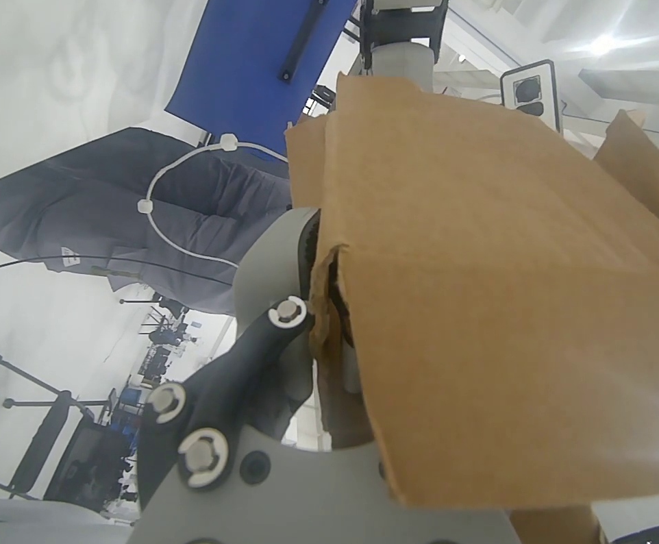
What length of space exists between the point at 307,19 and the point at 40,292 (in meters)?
2.182

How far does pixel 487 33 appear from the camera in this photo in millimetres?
5667

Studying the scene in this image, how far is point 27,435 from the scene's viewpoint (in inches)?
86.27

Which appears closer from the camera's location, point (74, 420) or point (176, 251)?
point (176, 251)

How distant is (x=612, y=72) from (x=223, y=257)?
6851 mm

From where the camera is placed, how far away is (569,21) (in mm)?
4964

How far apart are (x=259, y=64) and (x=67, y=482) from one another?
2470 millimetres

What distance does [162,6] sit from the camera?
11.32 inches

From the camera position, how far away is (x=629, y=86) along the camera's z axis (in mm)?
4663

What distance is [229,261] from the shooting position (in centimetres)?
76.9

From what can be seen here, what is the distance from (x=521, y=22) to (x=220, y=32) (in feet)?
26.547

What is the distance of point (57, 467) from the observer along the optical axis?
180.8cm

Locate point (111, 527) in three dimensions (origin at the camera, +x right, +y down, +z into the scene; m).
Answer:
(-0.217, 0.255, 0.327)

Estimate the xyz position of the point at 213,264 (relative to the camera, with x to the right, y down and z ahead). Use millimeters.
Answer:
(-268, -18, 755)

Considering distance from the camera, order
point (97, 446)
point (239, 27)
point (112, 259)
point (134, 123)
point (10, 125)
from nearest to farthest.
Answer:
point (10, 125)
point (134, 123)
point (239, 27)
point (112, 259)
point (97, 446)

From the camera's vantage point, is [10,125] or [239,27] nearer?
[10,125]

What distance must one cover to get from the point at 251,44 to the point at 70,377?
135.22 inches

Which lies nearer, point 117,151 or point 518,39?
point 117,151

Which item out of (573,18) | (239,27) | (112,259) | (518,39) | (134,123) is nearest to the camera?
(134,123)

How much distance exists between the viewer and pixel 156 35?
307mm

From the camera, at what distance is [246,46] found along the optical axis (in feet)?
1.527

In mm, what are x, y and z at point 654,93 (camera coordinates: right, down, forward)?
(4968, -2680, 4415)

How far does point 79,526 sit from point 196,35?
2.018 ft
